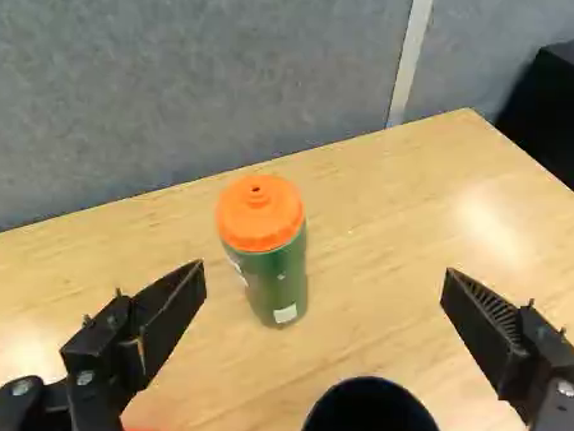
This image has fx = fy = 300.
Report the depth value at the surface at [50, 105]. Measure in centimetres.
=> ~41.7 cm
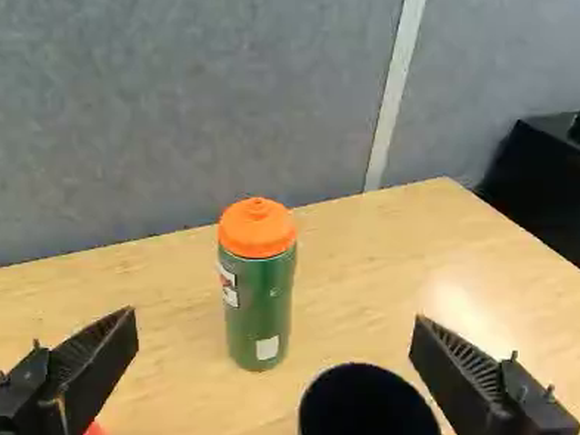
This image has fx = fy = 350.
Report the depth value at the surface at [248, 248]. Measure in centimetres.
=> ~29.3 cm
